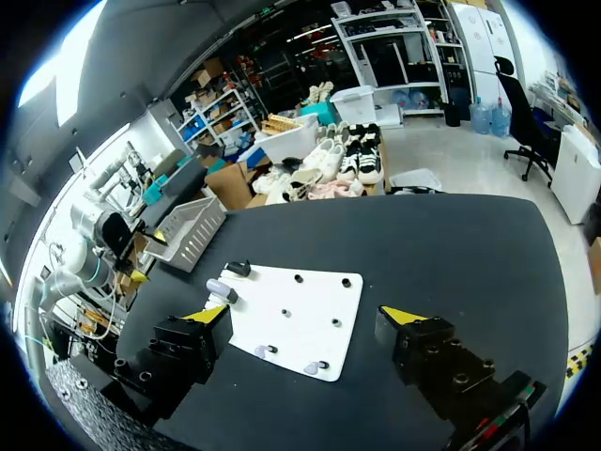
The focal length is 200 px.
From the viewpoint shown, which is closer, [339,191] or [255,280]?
[255,280]

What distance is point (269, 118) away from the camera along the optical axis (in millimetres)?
1246

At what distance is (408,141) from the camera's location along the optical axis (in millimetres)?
1899

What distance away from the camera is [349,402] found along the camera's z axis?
6.77 inches

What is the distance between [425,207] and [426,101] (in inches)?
112.95

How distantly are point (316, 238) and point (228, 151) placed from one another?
372.4 cm

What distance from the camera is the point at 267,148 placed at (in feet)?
4.048

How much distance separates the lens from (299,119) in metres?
1.200

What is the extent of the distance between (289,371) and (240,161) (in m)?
2.267

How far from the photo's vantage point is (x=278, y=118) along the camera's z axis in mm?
1222

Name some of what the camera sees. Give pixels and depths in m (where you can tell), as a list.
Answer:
- basket (186,230)
- board (310,296): 0.291 m

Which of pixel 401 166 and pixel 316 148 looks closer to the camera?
pixel 316 148

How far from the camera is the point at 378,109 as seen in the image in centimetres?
132.2

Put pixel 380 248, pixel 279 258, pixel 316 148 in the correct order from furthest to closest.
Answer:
pixel 316 148
pixel 279 258
pixel 380 248

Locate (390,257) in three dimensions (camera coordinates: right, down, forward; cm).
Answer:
(13.2, 3.4, 28.6)

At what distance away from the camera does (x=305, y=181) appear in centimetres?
84.0

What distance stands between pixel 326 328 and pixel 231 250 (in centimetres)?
31.7

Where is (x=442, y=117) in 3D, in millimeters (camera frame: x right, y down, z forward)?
(2052, -1755, 2020)
